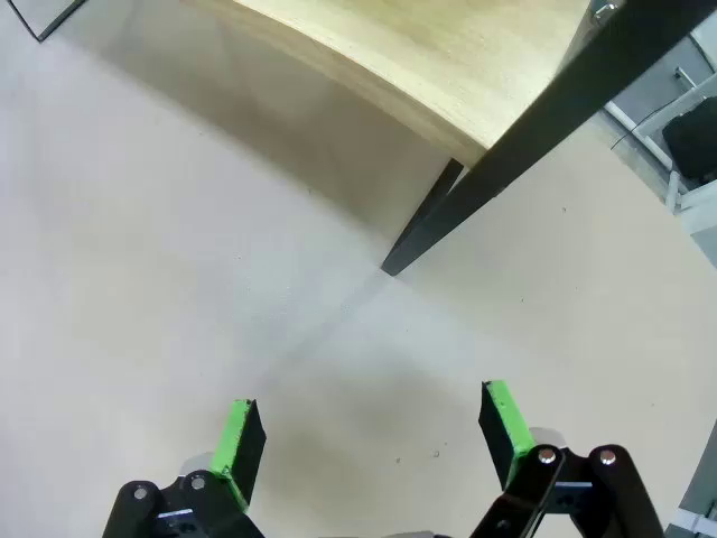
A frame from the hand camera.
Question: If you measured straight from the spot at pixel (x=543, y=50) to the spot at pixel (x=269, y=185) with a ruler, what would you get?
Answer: Approximately 19.2cm.

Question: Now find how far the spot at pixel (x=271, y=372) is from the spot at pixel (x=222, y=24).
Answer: Approximately 28.0cm.

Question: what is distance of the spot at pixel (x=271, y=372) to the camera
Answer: Approximately 24.2cm.

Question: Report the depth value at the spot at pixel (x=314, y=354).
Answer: Approximately 24.7cm.

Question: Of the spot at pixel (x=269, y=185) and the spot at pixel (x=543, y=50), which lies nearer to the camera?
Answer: The spot at pixel (x=543, y=50).

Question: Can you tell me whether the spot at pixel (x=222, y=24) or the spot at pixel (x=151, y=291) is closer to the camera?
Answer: The spot at pixel (x=151, y=291).

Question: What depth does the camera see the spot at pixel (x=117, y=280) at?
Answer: Approximately 23.7cm.

